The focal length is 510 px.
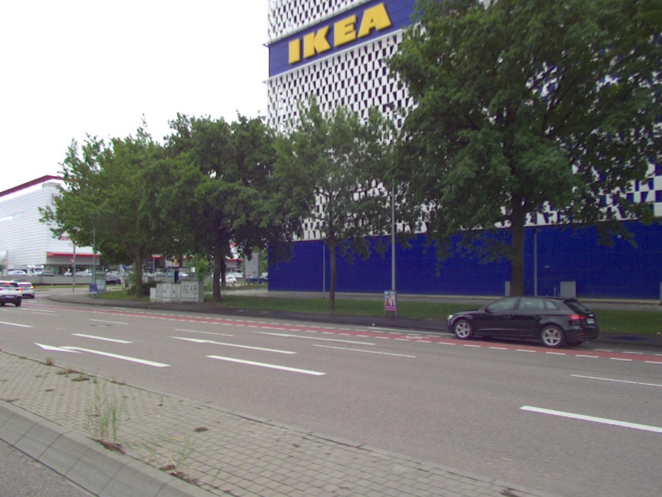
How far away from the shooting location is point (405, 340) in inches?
618

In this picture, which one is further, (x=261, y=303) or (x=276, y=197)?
(x=261, y=303)

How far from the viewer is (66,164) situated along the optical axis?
127ft

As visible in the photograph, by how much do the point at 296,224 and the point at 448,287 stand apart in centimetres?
1370

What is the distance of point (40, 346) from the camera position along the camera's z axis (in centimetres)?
1101

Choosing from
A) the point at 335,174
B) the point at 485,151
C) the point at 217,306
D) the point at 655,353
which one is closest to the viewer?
the point at 655,353

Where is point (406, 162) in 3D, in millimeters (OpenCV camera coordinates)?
(3110, -3475, 21756)

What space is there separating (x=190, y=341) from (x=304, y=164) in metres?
15.4

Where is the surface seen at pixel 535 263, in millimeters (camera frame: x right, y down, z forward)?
(10913, 787, 28542)

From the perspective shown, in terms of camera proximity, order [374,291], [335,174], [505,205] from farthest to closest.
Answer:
[374,291] → [335,174] → [505,205]

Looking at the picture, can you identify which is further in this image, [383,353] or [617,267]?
[617,267]

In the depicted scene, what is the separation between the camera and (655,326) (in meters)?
20.5

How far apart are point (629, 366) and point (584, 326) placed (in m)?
3.16

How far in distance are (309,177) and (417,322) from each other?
8837 millimetres

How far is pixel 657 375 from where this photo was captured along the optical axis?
9664 millimetres

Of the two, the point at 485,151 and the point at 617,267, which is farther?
the point at 617,267

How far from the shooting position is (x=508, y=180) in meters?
18.2

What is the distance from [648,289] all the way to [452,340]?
21.4m

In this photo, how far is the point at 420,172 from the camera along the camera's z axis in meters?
21.5

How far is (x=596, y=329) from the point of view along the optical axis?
1383cm

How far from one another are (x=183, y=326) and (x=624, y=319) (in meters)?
13.9

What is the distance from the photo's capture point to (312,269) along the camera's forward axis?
4752 centimetres

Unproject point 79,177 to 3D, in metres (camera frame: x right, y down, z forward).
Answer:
(-18.97, -5.20, 37.38)
